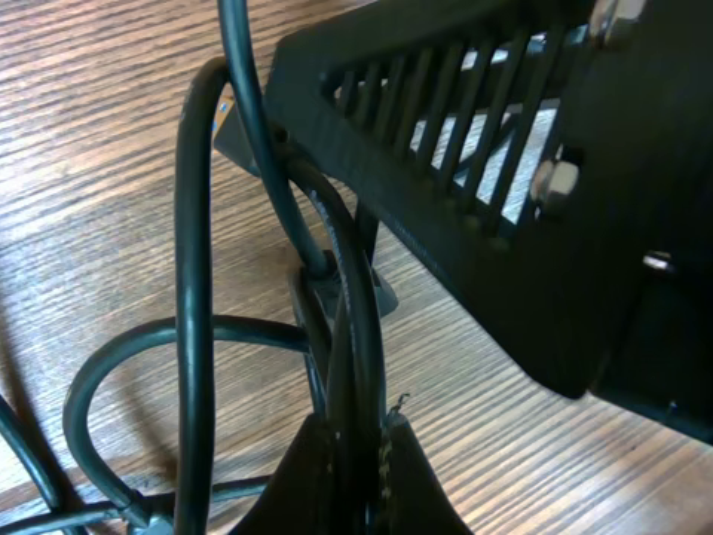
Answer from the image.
Operator: What's the camera-distance offset of point (648, 424) beyond point (2, 223) (inches)? A rough figure will do. Spell it out.
Robot: five inches
